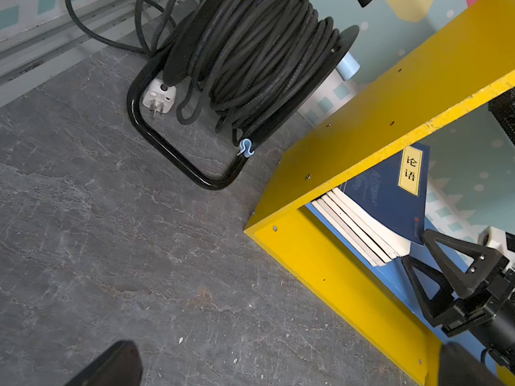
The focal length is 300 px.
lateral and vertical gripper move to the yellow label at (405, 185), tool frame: right 170 millimetres; down 102 millimetres
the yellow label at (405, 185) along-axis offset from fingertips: 320 millimetres
